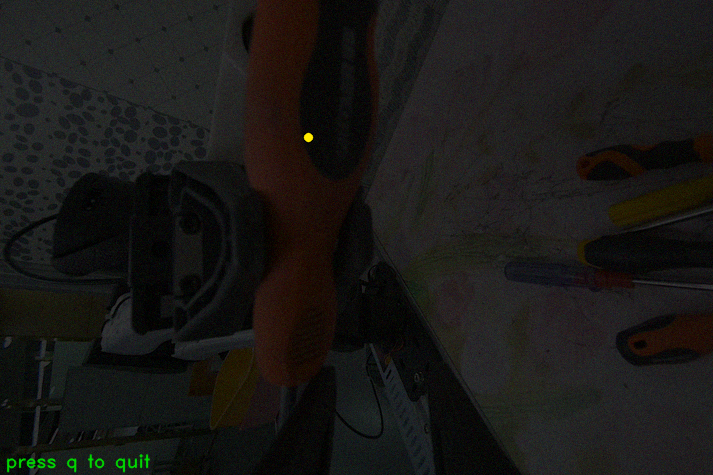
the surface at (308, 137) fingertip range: 7.4 cm.
